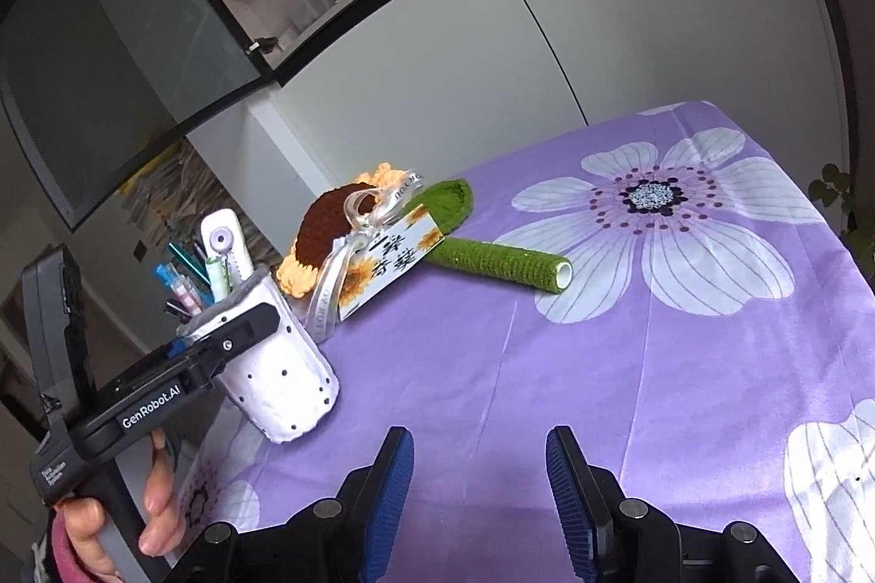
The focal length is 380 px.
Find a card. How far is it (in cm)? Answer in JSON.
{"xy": [402, 243], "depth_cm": 32.1}
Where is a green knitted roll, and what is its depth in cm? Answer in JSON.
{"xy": [547, 272], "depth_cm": 21.7}
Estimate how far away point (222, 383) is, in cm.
19.5
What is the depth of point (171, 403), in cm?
12.4
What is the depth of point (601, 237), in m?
0.243
